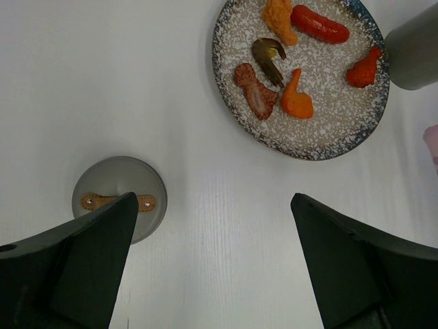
<question>Now find how far the plate seen at 329,131 is from the food seen at 320,23. In centimetres, please. Return JSON.</question>
<answer>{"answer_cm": 14.9}</answer>
<question>Tell me which of the spot at 86,203 and the plate seen at 329,131 is more distant from the lens. Return JSON.</question>
<answer>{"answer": "plate seen at 329,131"}</answer>
<question>From where this photo was taken, how far away is the food seen at 320,23 (centimetres)? Return JSON.</question>
<answer>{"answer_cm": 36.5}</answer>
